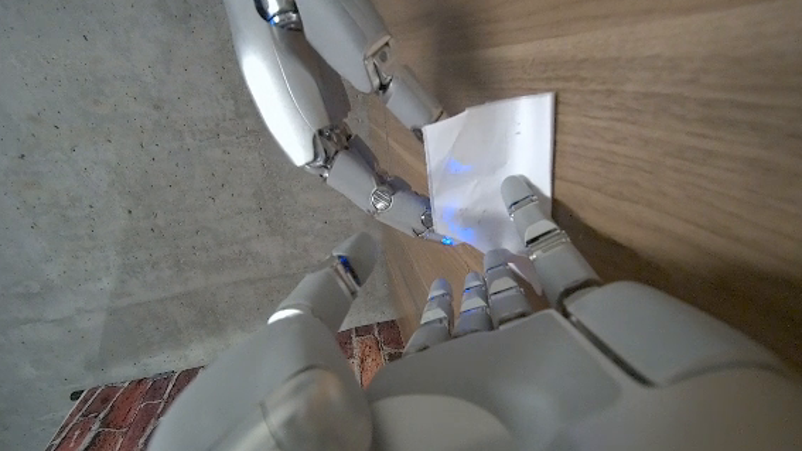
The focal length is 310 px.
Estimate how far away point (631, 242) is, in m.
0.131
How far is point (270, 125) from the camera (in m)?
0.184
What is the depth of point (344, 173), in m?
0.197
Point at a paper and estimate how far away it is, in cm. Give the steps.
Position in the image: (487, 143)
Opposite edges: (427, 173), (550, 173)
Size in the image = 550 - 427 = 123 px
Actual size ~ 6.9 cm
Distance from the camera = focal length * actual size / size in the image = 310 * 6.9 / 123 = 17.4 cm
